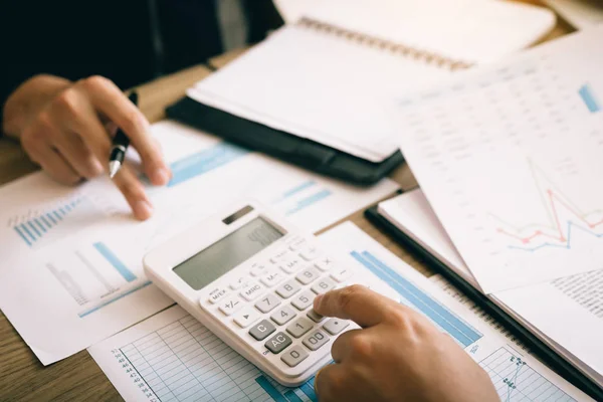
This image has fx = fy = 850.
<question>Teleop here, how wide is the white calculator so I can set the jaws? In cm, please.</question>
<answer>10.4</answer>
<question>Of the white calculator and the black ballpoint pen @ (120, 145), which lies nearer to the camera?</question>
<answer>white calculator</answer>
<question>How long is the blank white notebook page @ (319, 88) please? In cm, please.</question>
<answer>27.1</answer>
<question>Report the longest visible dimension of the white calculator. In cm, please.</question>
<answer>15.5</answer>
